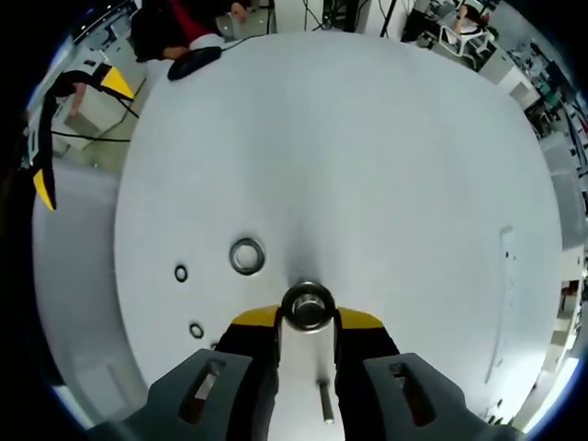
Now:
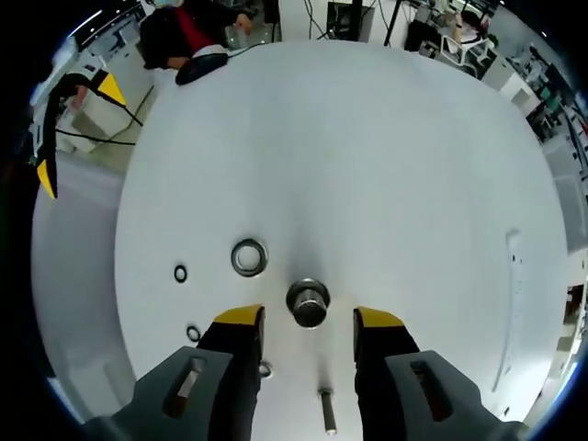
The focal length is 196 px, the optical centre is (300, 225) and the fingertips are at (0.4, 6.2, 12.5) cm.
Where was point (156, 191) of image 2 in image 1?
[153, 191]
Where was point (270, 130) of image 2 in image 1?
[265, 128]
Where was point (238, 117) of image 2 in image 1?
[232, 114]
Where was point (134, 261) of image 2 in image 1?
[134, 261]
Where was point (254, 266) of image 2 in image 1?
[252, 264]
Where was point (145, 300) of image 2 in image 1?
[147, 300]
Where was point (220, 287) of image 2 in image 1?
[220, 285]
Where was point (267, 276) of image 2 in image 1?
[265, 273]
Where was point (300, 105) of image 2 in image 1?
[295, 101]
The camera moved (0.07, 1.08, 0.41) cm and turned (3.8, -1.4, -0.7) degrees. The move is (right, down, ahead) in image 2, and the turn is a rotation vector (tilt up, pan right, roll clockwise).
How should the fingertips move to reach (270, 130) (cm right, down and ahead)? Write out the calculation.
Match in image 1: (265, 128)
Lens distortion: too large to triangulate
Depth: about 20.6 cm
Right of the camera: about -3.4 cm
Down from the camera: about -10.9 cm
Offset = (right, down, depth) - fingertips = (-3.4, -10.9, 20.6) - (0.4, 6.2, 12.5) = (-3.8, -17.1, 8.1) cm
Between the fingers? no
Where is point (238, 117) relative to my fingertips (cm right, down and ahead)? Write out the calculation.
Match in image 1: (232, 114)
Lens distortion: too large to triangulate
Depth: about 21.4 cm
Right of the camera: about -7.9 cm
Down from the camera: about -13.9 cm
Offset = (right, down, depth) - fingertips = (-7.9, -13.9, 21.4) - (0.4, 6.2, 12.5) = (-8.3, -20.1, 8.9) cm
Between the fingers? no
